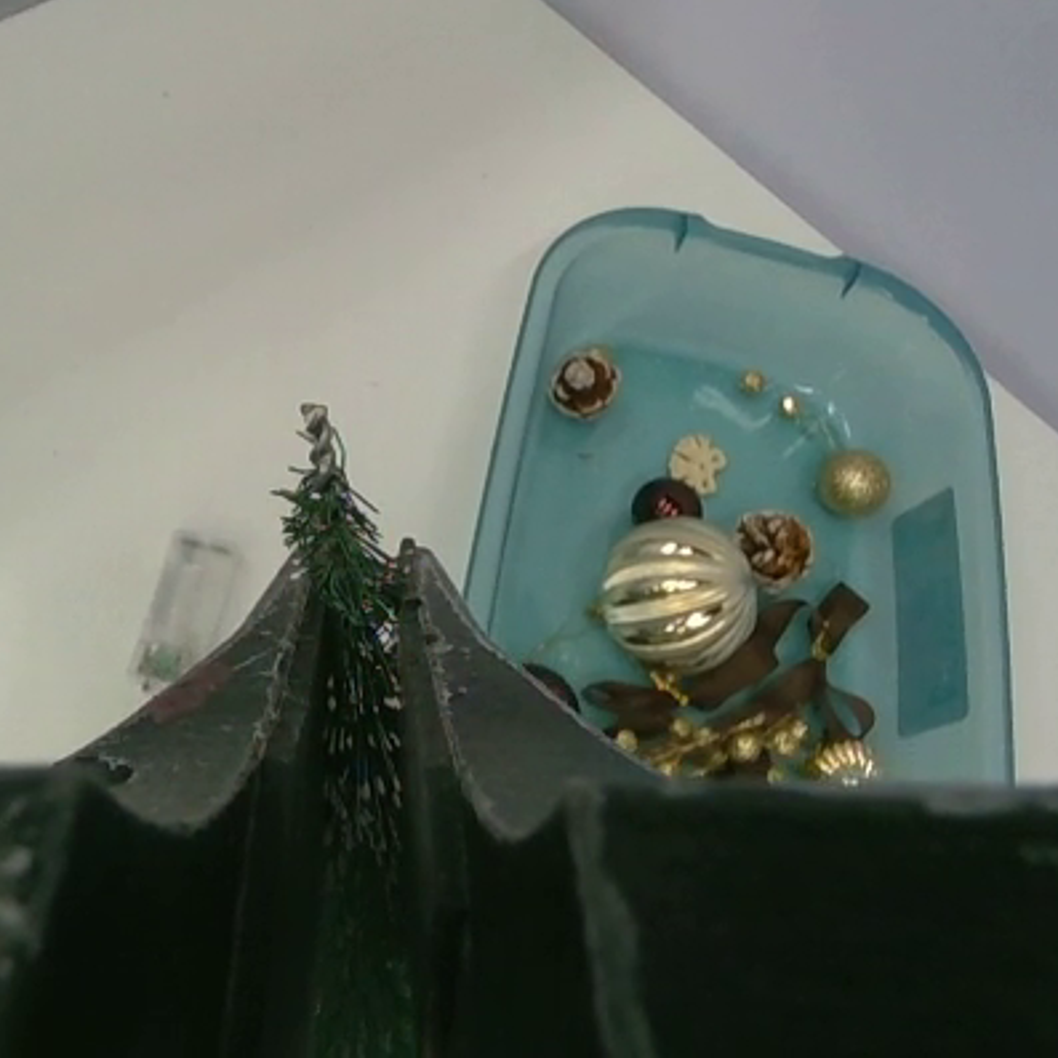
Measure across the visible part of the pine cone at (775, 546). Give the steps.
True size ≈ 4.1 cm
Edges: (775, 513), (775, 590)
Size in the image = 590 - 513 = 77 px
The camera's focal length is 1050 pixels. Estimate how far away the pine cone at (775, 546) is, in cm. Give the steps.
Depth = focal length * true size / size in the image = 1050 * 4.1 / 77 = 55.9 cm
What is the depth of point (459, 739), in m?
0.082
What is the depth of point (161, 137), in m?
0.666
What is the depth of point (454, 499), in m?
0.572
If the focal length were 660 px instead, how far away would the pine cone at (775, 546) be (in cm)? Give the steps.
Depth = focal length * true size / size in the image = 660 * 4.1 / 77 = 35.1 cm
